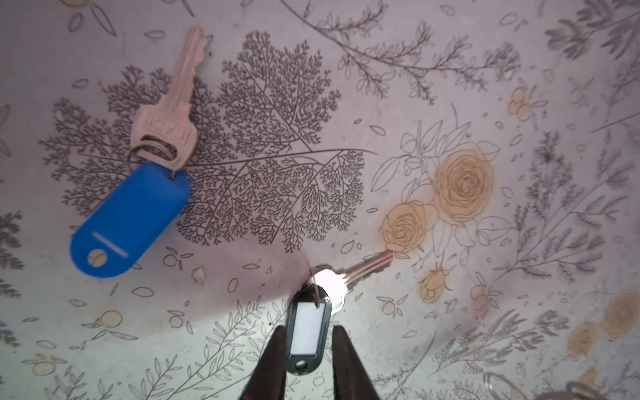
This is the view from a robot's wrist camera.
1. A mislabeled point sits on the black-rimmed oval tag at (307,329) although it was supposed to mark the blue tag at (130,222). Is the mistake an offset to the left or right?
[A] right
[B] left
A
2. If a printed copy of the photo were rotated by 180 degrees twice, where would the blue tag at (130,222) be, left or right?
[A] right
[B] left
B
